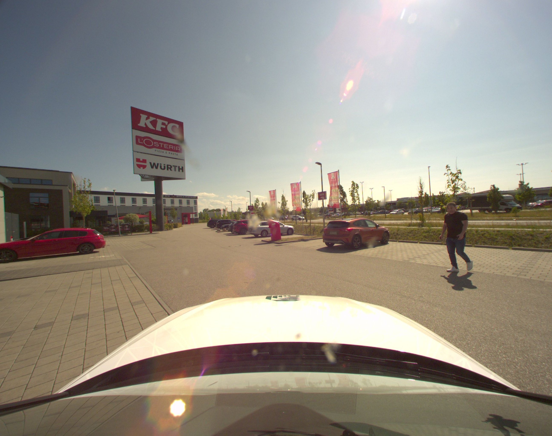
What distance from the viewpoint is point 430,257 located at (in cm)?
732

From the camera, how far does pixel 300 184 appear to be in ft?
94.7

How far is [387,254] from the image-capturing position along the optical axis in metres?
8.23

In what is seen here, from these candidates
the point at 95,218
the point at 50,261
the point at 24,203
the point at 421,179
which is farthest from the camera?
the point at 95,218

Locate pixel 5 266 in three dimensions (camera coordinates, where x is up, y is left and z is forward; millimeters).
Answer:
(-2057, 11571, 8723)

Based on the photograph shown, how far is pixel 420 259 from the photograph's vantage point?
7085mm

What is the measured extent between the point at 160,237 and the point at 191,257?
1662 centimetres

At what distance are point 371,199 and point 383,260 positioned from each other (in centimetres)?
4922

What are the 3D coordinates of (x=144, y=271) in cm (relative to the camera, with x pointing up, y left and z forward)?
(-173, 439, 668)

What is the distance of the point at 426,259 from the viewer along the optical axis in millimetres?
7011

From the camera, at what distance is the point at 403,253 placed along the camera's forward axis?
822 centimetres

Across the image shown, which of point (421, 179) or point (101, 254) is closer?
point (101, 254)

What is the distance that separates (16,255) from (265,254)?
468 inches

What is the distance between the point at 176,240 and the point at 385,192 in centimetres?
4353

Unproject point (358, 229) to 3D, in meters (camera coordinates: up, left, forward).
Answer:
(-0.62, -3.79, 9.96)

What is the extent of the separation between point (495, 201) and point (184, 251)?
1986 inches

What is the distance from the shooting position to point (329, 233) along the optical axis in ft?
34.2

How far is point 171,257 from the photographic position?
9298 millimetres

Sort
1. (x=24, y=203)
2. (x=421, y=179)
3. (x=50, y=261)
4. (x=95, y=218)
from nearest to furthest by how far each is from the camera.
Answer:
(x=50, y=261)
(x=421, y=179)
(x=24, y=203)
(x=95, y=218)

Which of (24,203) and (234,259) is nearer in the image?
(234,259)

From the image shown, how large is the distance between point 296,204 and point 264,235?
11.8 m

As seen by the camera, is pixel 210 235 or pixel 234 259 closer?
pixel 234 259

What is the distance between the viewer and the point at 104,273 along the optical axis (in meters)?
6.54
